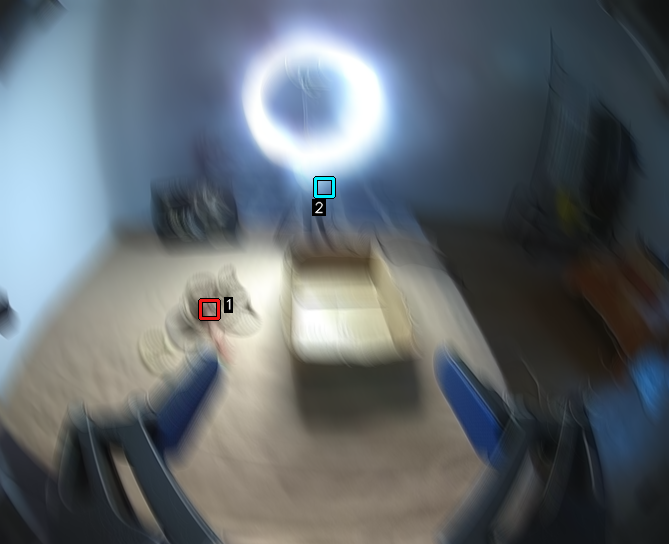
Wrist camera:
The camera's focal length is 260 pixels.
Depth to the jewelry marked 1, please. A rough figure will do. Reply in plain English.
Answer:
The camera's distance to the jewelry marked 1 comes out to 392 mm.
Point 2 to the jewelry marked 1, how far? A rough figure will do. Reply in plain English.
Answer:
From point 2 to the jewelry marked 1 it is 849 mm.
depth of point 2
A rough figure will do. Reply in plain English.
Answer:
The depth of point 2 is 1089 mm.
